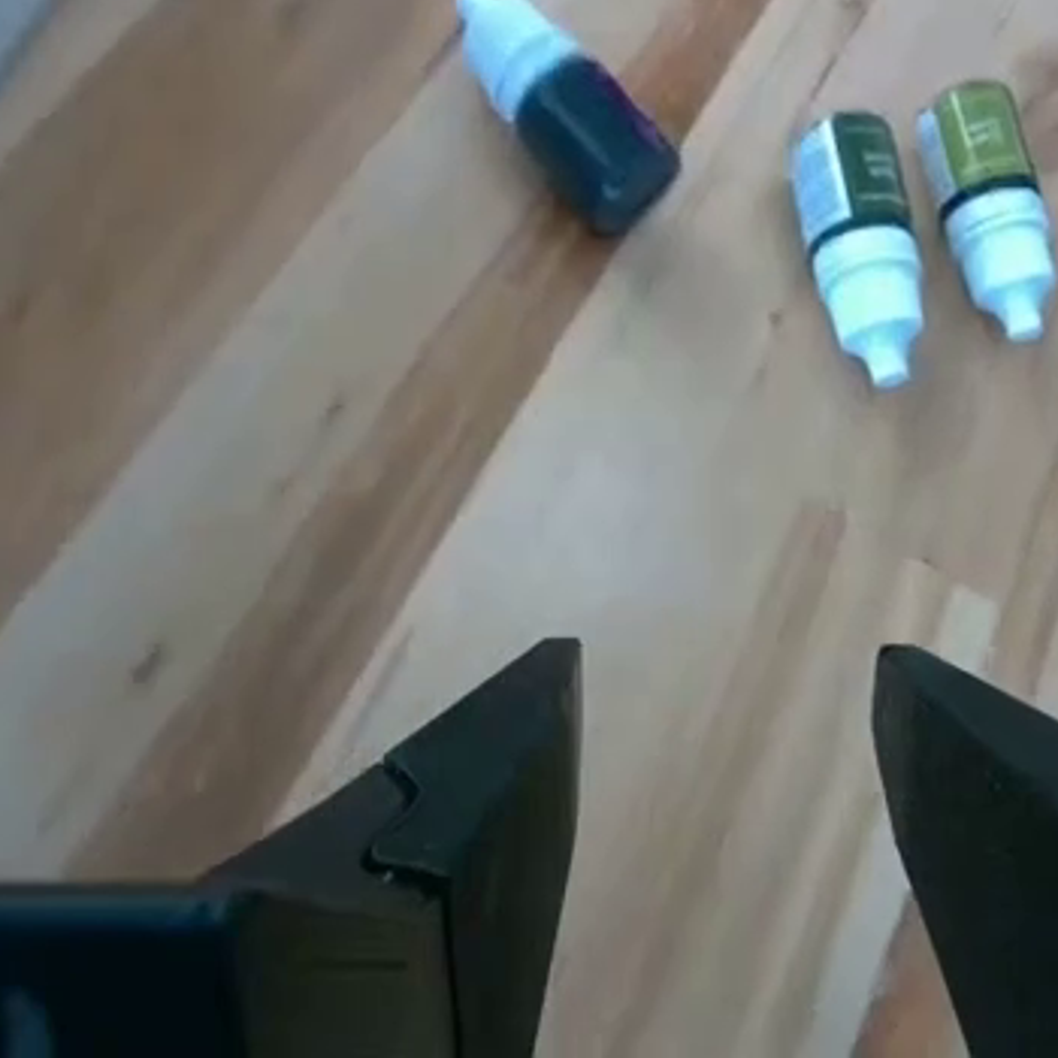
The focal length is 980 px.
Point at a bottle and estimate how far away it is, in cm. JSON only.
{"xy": [600, 149], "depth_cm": 16.3}
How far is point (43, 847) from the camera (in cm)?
12.5
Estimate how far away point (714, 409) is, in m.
0.169
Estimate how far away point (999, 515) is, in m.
0.178
